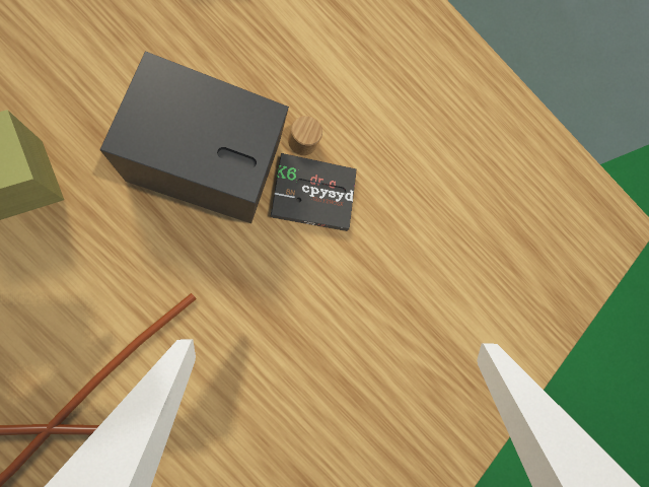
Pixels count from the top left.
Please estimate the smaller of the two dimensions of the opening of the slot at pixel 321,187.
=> 0.3 inches
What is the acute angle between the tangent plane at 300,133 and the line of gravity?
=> 89 degrees
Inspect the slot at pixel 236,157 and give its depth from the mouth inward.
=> 0.2 inches
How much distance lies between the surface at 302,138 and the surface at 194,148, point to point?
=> 3.8 inches
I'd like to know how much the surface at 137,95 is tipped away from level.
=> 0 degrees
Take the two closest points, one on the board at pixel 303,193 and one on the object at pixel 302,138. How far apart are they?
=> 0.2 inches
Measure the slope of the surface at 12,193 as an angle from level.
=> 90 degrees
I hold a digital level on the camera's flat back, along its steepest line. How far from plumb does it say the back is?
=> 74 degrees
